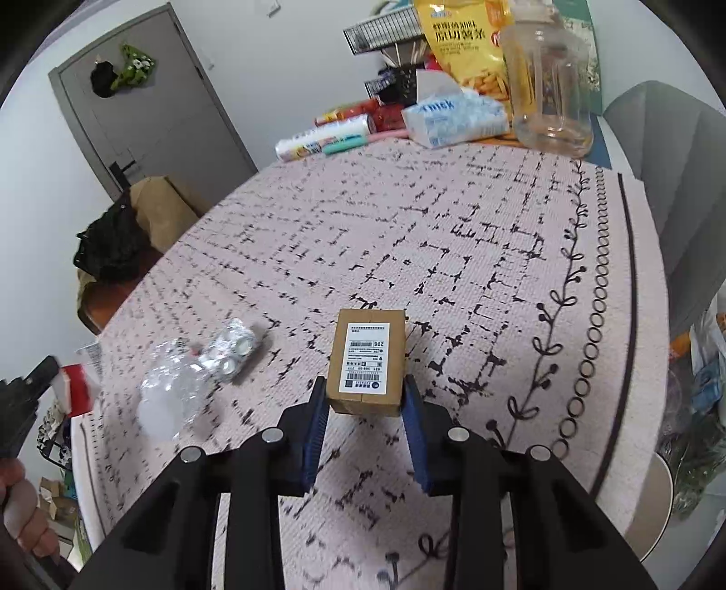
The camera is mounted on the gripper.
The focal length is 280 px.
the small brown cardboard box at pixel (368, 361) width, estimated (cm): 3.5
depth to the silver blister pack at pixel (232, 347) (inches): 6.8
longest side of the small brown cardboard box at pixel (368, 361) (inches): 2.1
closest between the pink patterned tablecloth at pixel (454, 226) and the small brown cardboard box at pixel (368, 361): small brown cardboard box
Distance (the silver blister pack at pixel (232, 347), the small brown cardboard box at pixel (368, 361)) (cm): 10.3
